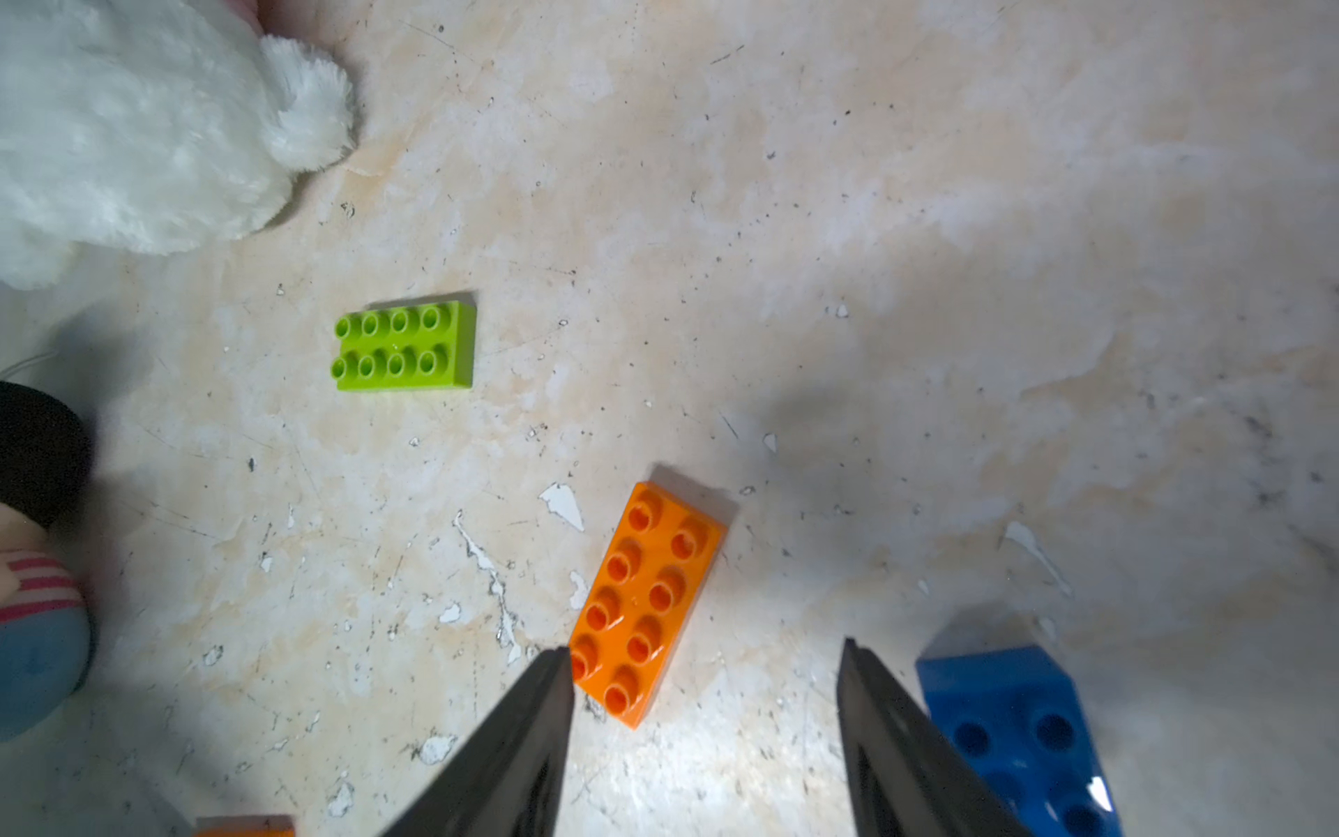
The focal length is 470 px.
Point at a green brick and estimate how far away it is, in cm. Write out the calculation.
Pixel: (406, 347)
Opposite edges: (402, 303), (405, 388)
Apparent span = sqrt((405 - 402)^2 + (388 - 303)^2) = 85 px
Physical span ≈ 3.1 cm
Depth = focal length * physical span / apparent span = 470 * 3.1 / 85 = 17.1 cm
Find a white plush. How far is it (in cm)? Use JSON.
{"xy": [131, 131], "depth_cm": 15.9}
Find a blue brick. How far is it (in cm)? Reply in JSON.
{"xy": [1015, 716], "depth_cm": 10.4}
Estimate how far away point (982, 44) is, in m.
0.136
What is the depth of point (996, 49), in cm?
13.5
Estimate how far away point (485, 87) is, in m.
0.197
